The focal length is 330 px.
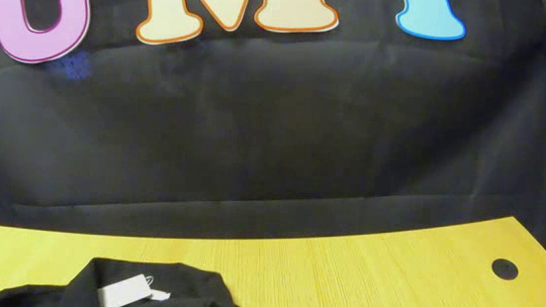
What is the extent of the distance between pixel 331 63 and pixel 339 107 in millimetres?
88

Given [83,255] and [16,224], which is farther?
[16,224]

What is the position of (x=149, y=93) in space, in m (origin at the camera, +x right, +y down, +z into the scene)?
(-0.211, -0.127, 0.547)

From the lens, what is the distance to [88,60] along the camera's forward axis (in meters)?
0.514

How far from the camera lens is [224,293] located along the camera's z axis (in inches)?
12.46

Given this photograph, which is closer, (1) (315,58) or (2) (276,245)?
(2) (276,245)

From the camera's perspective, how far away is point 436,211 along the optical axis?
68.2cm

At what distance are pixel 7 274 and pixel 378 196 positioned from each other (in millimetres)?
691

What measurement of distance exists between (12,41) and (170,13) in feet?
1.091

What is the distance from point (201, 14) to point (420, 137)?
0.480 metres

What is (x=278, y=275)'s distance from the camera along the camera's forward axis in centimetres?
37.8

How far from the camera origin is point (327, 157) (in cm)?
61.5

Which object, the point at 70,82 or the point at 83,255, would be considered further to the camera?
the point at 70,82

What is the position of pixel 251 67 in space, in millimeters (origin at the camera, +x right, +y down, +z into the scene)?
(-29, -168, 550)

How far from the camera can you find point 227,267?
0.391 meters

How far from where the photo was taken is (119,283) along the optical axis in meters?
0.324

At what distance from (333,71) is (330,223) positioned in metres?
0.336

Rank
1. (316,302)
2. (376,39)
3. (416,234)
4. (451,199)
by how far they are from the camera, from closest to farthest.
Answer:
1. (316,302)
2. (416,234)
3. (376,39)
4. (451,199)

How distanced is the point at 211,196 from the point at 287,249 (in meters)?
0.237

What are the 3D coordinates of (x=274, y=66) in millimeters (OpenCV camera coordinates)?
(10, -170, 553)

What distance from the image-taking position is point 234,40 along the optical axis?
53.4cm

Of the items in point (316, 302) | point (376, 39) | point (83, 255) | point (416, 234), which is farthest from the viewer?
point (376, 39)

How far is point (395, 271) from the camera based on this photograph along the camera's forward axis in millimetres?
380
